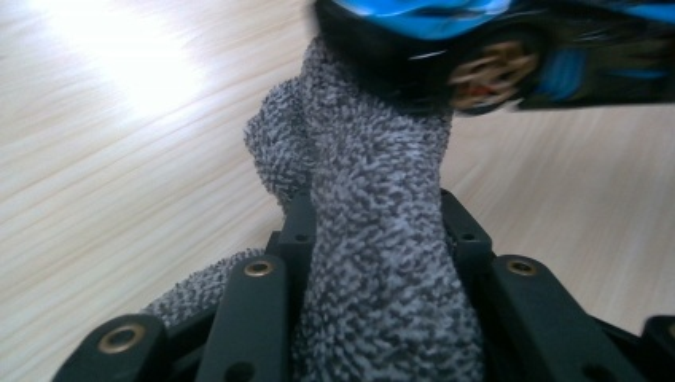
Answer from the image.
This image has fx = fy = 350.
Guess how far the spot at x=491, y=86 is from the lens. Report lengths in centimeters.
About 7.6cm.
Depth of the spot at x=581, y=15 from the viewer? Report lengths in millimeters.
About 66mm.
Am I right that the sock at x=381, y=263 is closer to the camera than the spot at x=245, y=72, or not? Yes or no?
Yes.
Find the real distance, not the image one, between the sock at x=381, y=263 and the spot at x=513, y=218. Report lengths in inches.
About 5.8in.
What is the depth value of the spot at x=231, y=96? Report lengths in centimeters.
About 20.7cm.
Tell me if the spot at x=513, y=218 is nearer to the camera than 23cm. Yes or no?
Yes.
